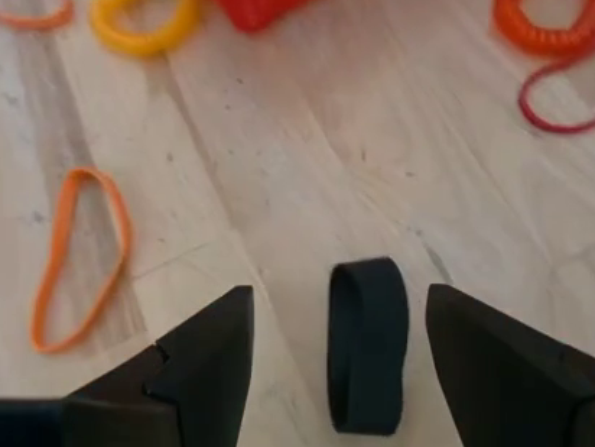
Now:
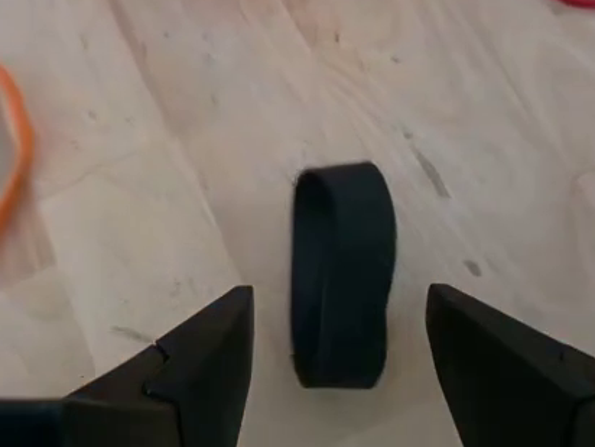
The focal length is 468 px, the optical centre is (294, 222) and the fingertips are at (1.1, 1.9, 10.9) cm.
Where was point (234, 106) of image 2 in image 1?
[283, 208]
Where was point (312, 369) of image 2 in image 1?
[344, 421]
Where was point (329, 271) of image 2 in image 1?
[357, 343]
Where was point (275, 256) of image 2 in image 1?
[315, 330]
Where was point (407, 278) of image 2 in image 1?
[420, 349]
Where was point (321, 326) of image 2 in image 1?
[352, 386]
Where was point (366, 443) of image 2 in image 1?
out of view
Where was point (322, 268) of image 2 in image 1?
[352, 340]
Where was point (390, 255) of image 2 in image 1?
[404, 331]
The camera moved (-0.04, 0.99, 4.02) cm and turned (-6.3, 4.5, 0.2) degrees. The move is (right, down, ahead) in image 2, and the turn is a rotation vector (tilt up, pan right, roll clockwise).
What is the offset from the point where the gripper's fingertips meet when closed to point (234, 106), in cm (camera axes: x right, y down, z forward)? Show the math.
Match in image 1: (283, 208)
Lens distortion: small
With the camera's turn undone = (283, 208) rotated by (6.3, -4.5, -0.2) degrees = (246, 156)
Disparity in y = 156 - 106 = 50 px
Pixels from centre = 156 - 222 = -66 px
Depth = (focal length · move down - pixels from centre · move ahead) / disparity = (468 · 0.99 - (-66) · 4.02) / 50 = (463.32 - (-265.32)) / 50 = 728.64 / 50 = 14.6 cm
Right of the camera = (x - centre x) · depth / focal length = (234 - 294) · 14.6 / 468 = -1.9 cm
Down from the camera = (y - centre y) · depth / focal length = (106 - 222) · 14.6 / 468 = -3.6 cm
From the fingertips = (right, down, depth) - fingertips = (-1.9, -3.6, 14.6) - (1.1, 1.9, 10.9) = (-3.0, -5.5, 3.7) cm
Would the fingertips close on that exact spot? no
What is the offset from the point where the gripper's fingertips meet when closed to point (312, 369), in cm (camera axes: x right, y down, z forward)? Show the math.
Match in image 1: (344, 421)
Lens distortion: small
With the camera's turn undone = (344, 421) rotated by (6.3, -4.5, -0.2) degrees = (306, 362)
Disparity in y = 362 - 369 = -7 px, too small to triangulate
Depth ≈ 11.4 cm
Right of the camera = (x - centre x) · depth / focal length = (312 - 294) · 11.4 / 468 = 0.4 cm
Down from the camera = (y - centre y) · depth / focal length = (369 - 222) · 11.4 / 468 = 3.6 cm
From the fingertips = (right, down, depth) - fingertips = (0.4, 3.6, 11.4) - (1.1, 1.9, 10.9) = (-0.7, 1.7, 0.5) cm
Would the fingertips close on that exact spot? maybe
